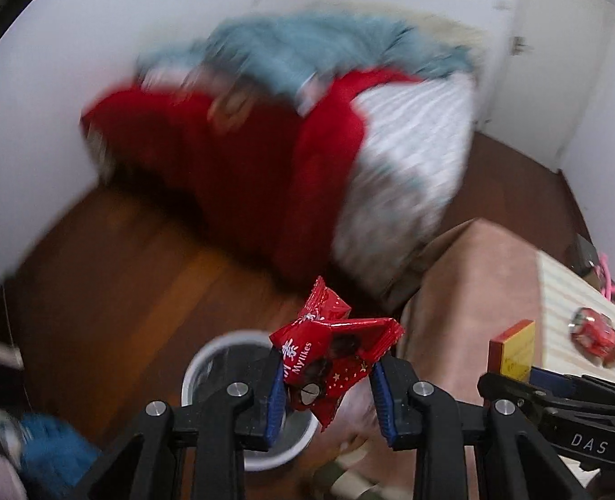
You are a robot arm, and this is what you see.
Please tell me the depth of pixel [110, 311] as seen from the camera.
Its depth is about 772 mm.
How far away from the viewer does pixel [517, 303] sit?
Roughly 359 mm from the viewpoint.
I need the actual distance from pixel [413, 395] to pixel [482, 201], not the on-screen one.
Best guess: 1523 mm.
